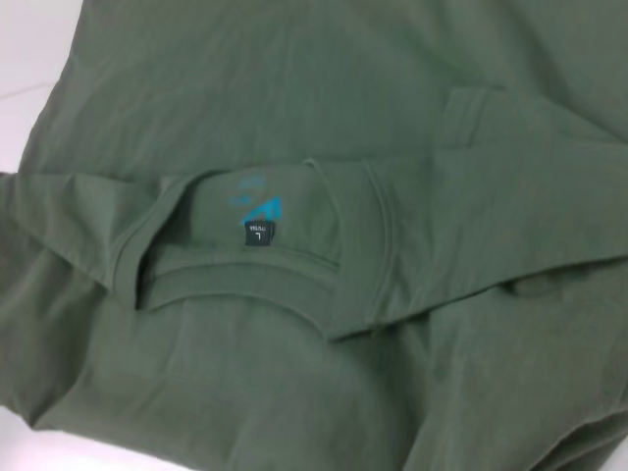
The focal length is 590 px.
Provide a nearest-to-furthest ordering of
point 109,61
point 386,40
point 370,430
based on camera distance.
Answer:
point 370,430
point 386,40
point 109,61

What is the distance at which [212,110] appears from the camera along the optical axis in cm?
40.5

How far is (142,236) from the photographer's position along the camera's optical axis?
1.260ft

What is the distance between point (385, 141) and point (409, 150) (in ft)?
0.054

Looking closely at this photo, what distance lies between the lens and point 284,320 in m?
0.296

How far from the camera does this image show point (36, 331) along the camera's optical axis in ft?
1.251

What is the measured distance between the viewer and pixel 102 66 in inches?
20.25

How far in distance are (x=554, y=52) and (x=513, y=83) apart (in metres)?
0.023

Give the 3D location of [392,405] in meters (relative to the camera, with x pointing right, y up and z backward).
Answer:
(0.030, -0.071, -0.252)

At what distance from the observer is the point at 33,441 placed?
0.359 m

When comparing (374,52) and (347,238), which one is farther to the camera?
(374,52)

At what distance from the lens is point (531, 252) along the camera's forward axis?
0.242 metres

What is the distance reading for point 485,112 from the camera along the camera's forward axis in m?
0.283

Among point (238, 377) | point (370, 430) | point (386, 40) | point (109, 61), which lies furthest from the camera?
point (109, 61)

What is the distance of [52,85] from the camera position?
1.859 ft

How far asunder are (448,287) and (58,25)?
54.7 centimetres

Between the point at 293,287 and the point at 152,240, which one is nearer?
the point at 293,287

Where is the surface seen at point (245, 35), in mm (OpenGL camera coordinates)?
(-53, 144, -423)

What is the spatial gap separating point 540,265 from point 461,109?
93 mm

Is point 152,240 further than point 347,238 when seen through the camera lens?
Yes

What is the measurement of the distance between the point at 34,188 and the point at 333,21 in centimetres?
26.9

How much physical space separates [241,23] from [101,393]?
0.270 m

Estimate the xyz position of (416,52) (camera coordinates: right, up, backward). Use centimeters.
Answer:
(5.2, 10.1, -32.6)
